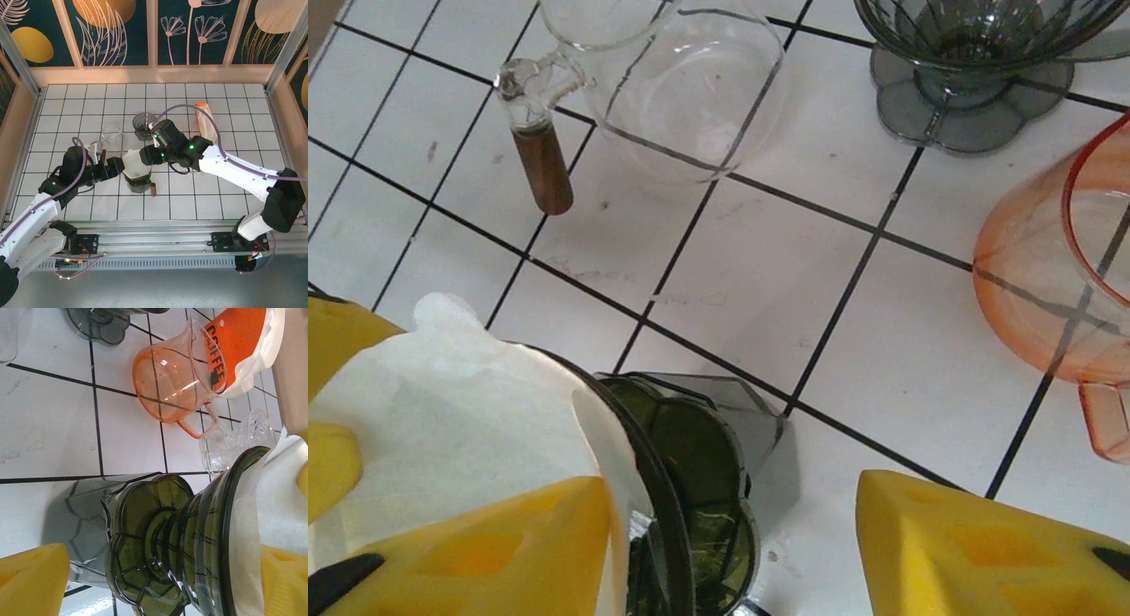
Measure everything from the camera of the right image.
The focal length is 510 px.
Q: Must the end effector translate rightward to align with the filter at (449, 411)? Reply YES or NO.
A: NO
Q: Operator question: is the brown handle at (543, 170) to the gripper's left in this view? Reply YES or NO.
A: YES
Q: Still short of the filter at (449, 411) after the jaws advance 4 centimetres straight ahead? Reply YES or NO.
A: NO
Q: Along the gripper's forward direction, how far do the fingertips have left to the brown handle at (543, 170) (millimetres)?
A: 197 millimetres more.
